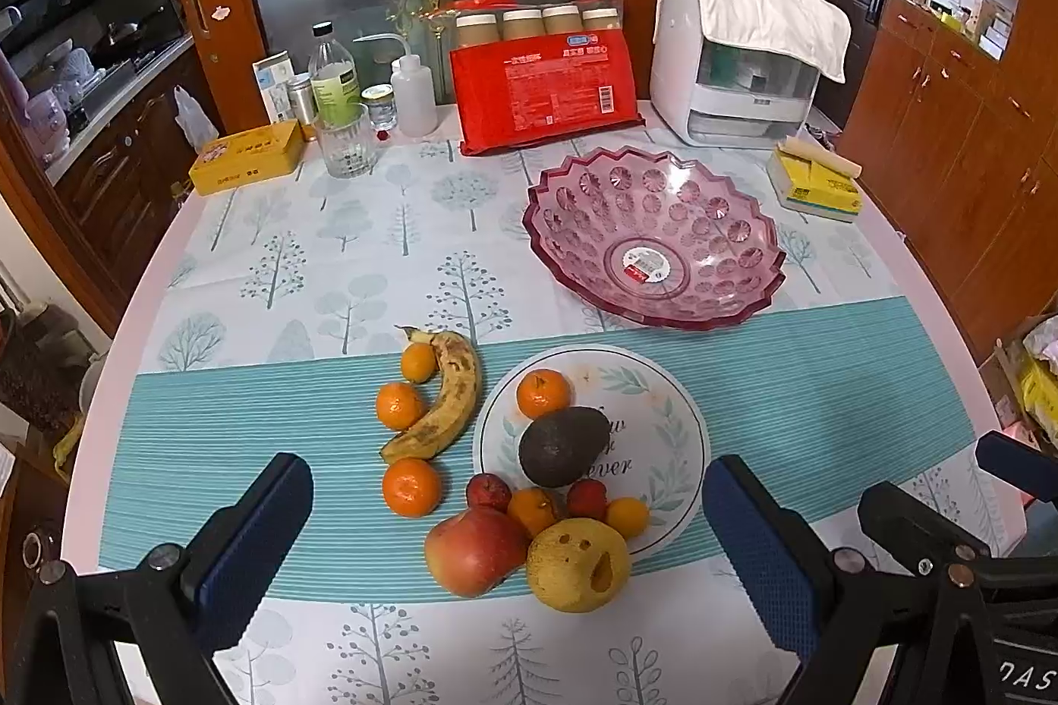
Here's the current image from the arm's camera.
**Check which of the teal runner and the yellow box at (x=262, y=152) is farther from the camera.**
the yellow box

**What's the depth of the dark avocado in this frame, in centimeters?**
around 33.0 centimeters

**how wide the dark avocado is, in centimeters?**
around 7.3 centimeters

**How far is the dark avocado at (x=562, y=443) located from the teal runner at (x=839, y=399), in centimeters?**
around 31.4 centimeters

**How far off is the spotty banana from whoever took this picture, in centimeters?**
around 36.3 centimeters

